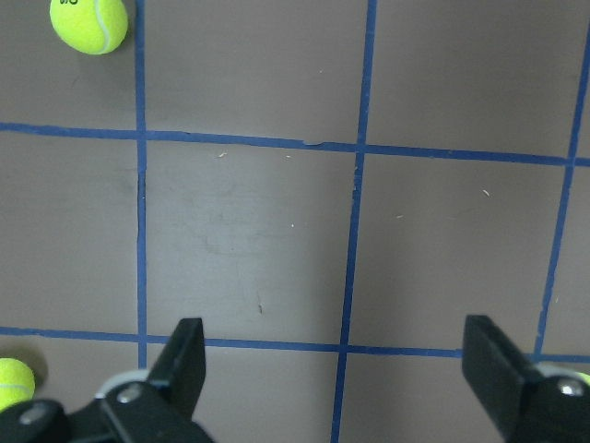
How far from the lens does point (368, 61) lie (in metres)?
0.460

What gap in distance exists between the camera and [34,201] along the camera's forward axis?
1.563 ft

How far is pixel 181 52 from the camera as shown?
45.2 centimetres

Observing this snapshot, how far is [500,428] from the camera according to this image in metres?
0.118

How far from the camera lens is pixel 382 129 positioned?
18.62 inches

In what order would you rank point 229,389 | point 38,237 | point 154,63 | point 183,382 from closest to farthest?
point 183,382
point 154,63
point 38,237
point 229,389

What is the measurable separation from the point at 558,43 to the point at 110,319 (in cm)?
58.9

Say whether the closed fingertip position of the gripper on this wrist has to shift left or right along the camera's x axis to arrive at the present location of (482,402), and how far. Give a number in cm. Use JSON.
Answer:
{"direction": "right", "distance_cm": 4.3}

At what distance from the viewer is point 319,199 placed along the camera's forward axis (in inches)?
19.12

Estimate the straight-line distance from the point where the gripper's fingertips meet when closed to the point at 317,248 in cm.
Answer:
33.7

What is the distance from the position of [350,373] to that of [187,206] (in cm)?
28.0

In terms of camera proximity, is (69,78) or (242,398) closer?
(69,78)

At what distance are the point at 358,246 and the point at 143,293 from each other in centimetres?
25.5

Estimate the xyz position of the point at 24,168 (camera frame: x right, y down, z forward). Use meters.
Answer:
(-0.304, -0.056, 0.469)

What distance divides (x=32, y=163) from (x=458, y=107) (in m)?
0.469

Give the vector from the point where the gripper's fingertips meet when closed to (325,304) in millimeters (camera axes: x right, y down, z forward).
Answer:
(16, 61, 350)

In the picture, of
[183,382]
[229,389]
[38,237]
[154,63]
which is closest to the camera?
[183,382]

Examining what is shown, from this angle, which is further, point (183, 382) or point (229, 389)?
point (229, 389)

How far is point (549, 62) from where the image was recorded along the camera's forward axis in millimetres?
465

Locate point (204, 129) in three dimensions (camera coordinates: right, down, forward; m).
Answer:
(-0.107, -0.098, 0.468)

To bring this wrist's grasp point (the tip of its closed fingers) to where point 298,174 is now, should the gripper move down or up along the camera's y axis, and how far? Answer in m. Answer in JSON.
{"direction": "up", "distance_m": 0.089}

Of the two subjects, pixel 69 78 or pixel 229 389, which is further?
pixel 229 389

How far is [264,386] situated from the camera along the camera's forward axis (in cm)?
52.6

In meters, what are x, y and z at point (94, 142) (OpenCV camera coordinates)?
(-0.226, -0.084, 0.467)

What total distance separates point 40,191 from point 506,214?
525 millimetres

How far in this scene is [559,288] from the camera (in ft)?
1.686

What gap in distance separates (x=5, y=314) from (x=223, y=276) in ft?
0.849
